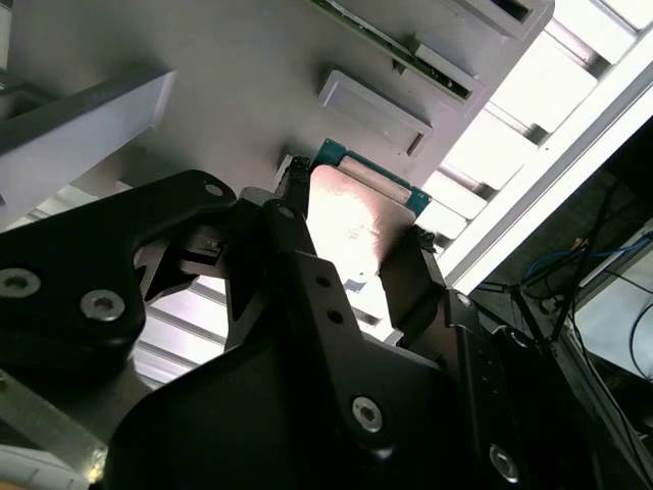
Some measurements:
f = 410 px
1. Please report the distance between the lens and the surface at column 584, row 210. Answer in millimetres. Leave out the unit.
1158
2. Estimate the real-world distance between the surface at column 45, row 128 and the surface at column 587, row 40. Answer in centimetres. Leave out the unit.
22.7
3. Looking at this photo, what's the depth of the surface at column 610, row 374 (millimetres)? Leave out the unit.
1461
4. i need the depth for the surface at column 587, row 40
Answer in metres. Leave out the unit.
0.189
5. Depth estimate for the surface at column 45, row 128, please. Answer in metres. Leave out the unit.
0.121
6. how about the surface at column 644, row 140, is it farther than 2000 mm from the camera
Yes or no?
no
